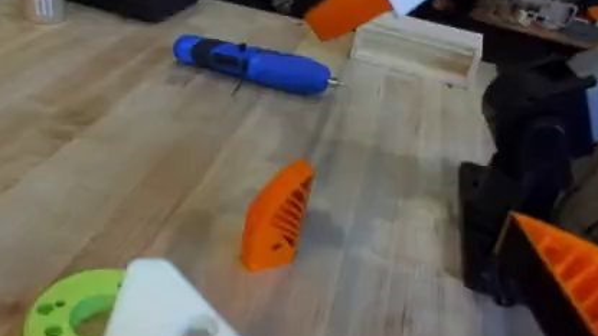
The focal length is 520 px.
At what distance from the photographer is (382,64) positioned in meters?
0.824

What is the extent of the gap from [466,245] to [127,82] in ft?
1.397

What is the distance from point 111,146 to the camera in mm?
506

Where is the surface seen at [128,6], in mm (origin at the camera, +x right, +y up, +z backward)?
(-263, 248, -810)

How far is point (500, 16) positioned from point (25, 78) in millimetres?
1582

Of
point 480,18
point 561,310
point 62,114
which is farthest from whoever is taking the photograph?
point 480,18

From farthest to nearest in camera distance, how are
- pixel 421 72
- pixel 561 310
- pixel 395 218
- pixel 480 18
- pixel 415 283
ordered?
pixel 480 18 > pixel 421 72 > pixel 395 218 > pixel 415 283 > pixel 561 310

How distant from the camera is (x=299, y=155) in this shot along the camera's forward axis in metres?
0.552

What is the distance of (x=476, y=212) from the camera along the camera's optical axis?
1.538 feet

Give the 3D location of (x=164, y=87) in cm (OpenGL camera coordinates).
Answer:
(-16.4, 9.8, -63.7)

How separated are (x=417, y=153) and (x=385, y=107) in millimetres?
115

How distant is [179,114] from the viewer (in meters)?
0.583

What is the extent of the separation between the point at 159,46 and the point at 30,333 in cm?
52.7

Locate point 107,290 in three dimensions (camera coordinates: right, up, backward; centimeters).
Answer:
(-12.4, -7.9, -32.7)

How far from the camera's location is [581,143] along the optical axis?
0.414 m

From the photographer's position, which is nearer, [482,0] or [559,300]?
[559,300]

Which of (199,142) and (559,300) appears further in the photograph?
(199,142)

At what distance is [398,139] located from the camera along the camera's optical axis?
62.0 centimetres

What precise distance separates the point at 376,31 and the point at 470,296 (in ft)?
1.650

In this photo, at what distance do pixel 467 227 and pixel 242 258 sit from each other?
0.659 ft

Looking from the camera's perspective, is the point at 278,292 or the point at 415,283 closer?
the point at 278,292

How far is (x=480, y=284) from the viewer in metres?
0.409

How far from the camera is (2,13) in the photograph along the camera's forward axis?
0.749 metres
